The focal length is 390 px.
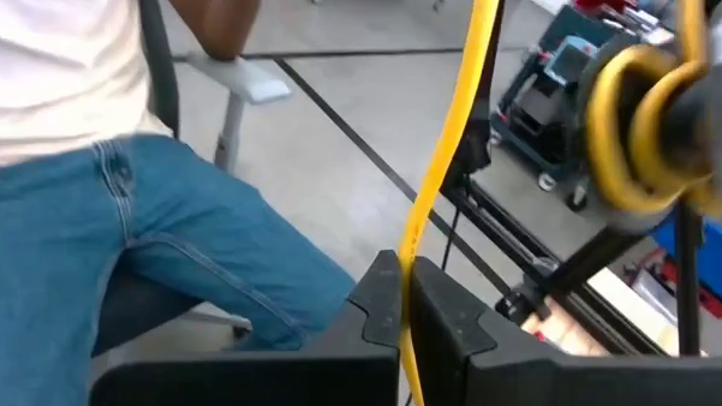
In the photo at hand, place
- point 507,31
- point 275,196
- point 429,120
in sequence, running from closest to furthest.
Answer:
point 275,196 < point 429,120 < point 507,31

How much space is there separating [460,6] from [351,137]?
3.669 meters

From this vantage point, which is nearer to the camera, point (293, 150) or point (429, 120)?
point (293, 150)

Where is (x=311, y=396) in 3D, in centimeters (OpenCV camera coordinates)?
(-0.5, 1.8, 3.6)

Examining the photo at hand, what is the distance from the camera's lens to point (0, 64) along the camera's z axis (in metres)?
0.557

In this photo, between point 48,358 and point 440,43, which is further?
point 440,43

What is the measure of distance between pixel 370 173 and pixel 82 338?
154.4 cm

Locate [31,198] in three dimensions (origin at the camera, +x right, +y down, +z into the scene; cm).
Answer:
(-43.3, -0.6, 51.5)

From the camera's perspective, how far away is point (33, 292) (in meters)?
0.438

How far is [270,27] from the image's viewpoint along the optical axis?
8.805ft

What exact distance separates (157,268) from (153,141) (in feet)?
0.729

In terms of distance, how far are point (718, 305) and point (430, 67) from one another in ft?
7.703

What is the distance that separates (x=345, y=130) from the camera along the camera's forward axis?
2118 mm

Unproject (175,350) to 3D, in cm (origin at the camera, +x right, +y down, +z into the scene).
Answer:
(-49.9, 39.7, 105.1)

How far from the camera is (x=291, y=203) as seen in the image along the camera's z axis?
1611 mm

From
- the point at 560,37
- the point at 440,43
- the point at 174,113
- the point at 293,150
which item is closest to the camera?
the point at 174,113

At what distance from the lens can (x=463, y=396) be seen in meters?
0.062

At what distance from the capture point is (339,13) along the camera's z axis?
3284 millimetres

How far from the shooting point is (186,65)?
6.700 feet

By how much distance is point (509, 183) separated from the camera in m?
2.297

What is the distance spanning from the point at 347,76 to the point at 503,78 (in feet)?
5.279

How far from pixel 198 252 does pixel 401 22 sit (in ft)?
11.802

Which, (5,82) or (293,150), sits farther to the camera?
(293,150)
